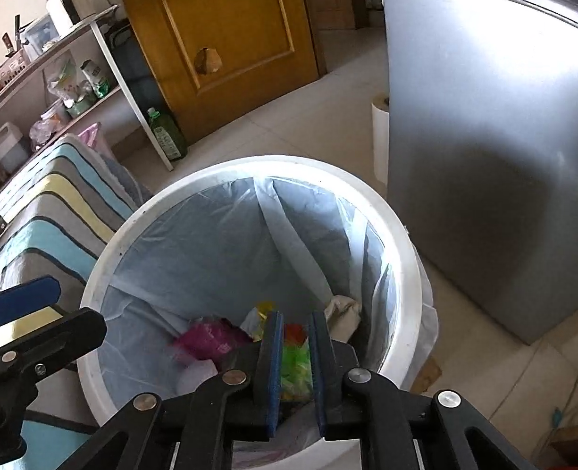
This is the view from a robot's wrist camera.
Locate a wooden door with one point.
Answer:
<219, 16>
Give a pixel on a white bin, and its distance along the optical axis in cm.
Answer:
<407, 261>, 15.0 cm
